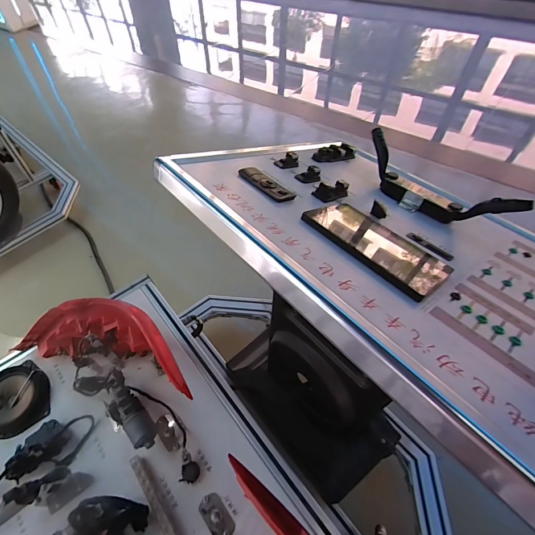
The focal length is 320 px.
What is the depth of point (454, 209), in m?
0.629
